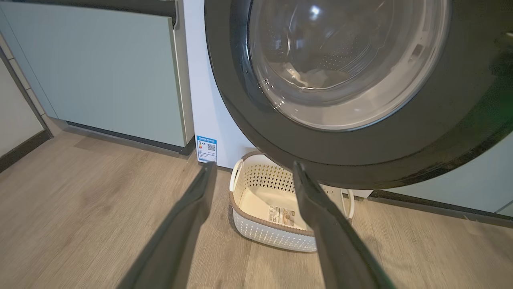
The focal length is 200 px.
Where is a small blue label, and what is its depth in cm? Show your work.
Position in the image: (206, 149)
Edge pixels: (196, 149), (216, 148)
Size in pixels = sqrt((216 - 196)^2 + (149 - 148)^2) = 20 px
True size: about 7.1 cm
Depth = focal length * true size / size in pixels = 200 * 7.1 / 20 = 71.0 cm
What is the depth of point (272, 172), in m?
0.633
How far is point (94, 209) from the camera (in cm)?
57.5
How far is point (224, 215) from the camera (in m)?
0.584
